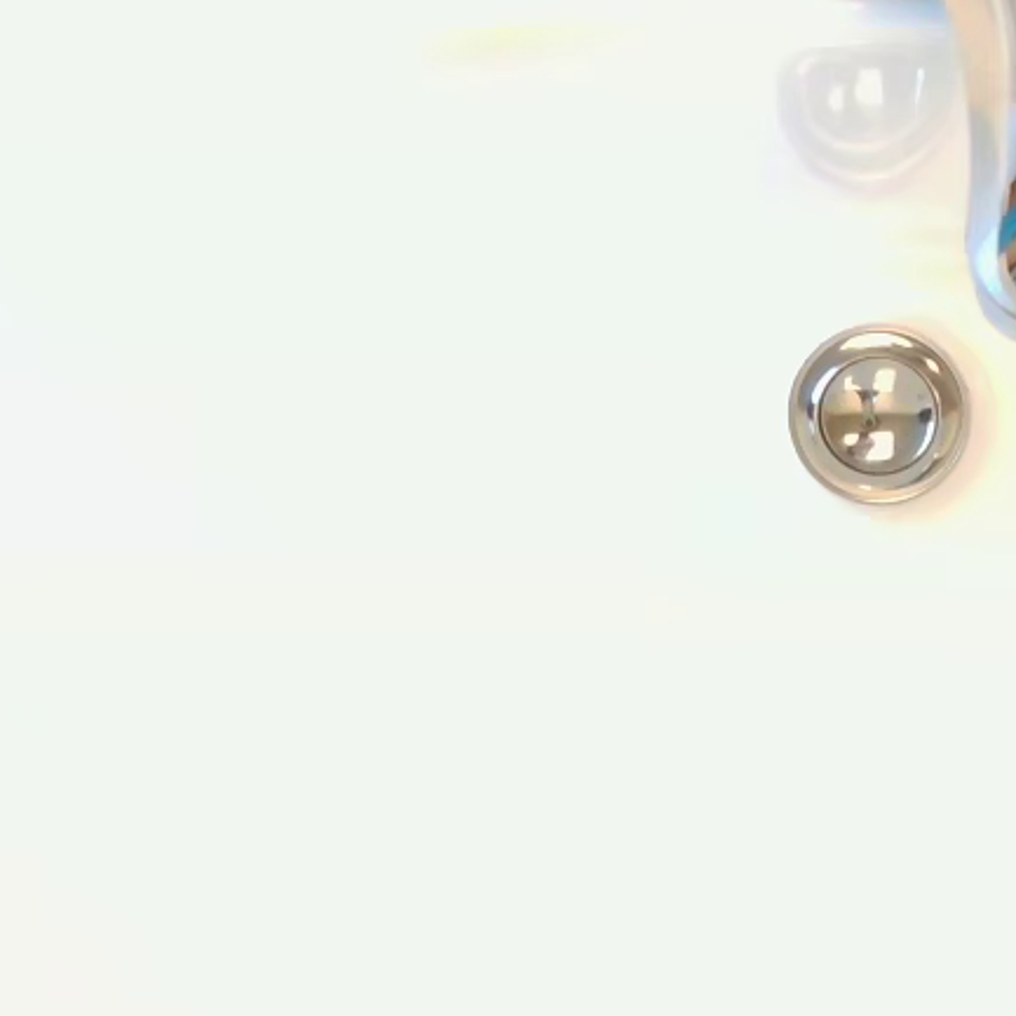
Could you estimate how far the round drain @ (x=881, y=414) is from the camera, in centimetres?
Around 45.2 centimetres
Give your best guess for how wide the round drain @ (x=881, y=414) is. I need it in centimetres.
Around 5.7 centimetres
